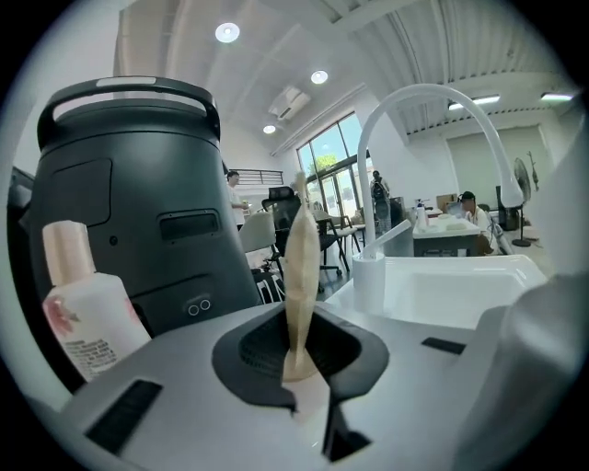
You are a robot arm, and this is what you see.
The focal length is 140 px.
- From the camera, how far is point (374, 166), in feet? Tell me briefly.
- 12.3 feet from the camera.
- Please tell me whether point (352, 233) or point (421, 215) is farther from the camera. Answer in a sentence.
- Point (352, 233) is further away.
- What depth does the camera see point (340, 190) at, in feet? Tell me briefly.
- 16.6 feet, roughly.
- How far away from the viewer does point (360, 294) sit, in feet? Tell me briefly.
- Approximately 0.7 feet.
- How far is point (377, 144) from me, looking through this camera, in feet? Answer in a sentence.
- Its depth is about 11.4 feet.
